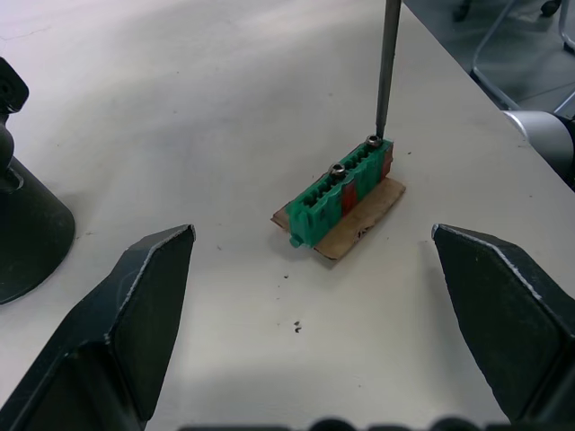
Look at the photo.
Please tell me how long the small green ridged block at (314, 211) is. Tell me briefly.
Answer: Best guess, 0.047 meters.
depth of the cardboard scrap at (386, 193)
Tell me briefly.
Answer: The camera is 0.126 meters from the cardboard scrap at (386, 193).
